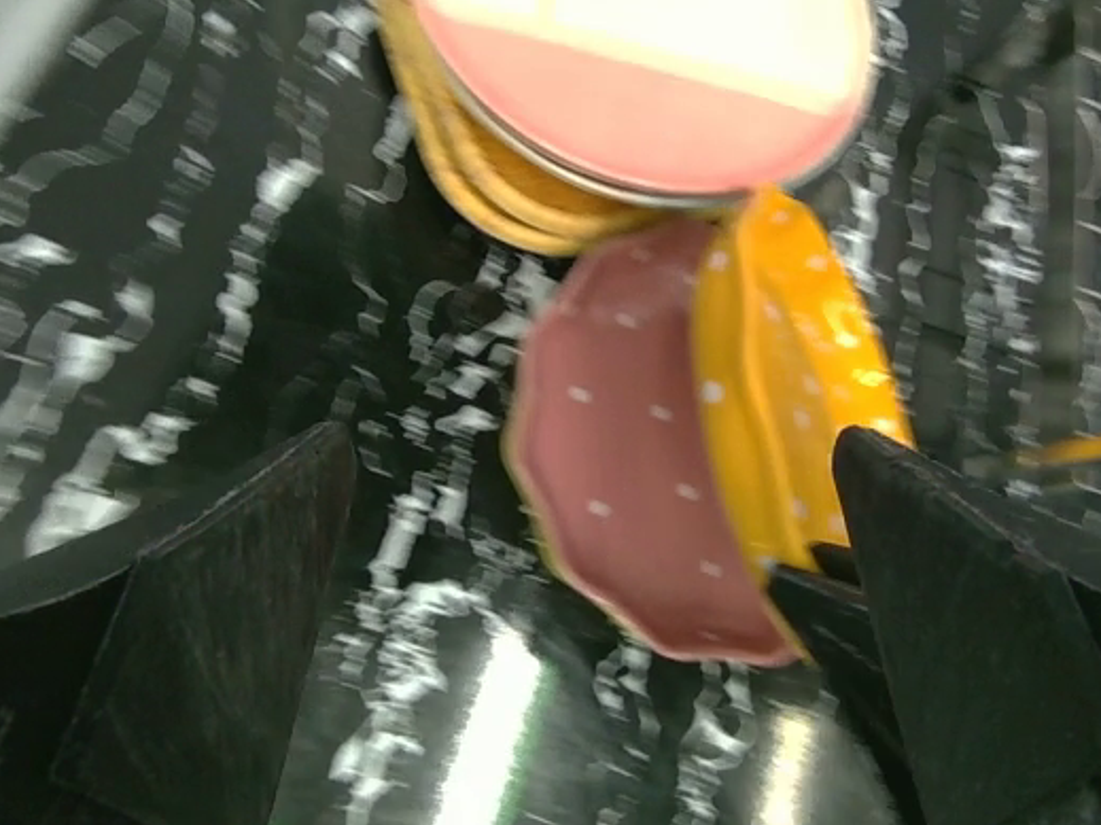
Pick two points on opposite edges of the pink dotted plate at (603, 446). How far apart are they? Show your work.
Physical size ≈ 17.0 cm
Opposite edges: (590, 252), (671, 655)
Apparent size = sqrt((671 - 590)^2 + (655 - 252)^2) = 411 px
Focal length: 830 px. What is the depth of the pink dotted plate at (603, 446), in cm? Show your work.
Distance = focal length * physical size / apparent size = 830 * 17.0 / 411 = 34.3 cm
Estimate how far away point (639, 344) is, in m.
0.372
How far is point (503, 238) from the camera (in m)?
0.375
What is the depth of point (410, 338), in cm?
37.3
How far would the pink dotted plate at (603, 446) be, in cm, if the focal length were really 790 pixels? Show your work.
Distance = focal length * physical size / apparent size = 790 * 17.0 / 411 = 32.7 cm
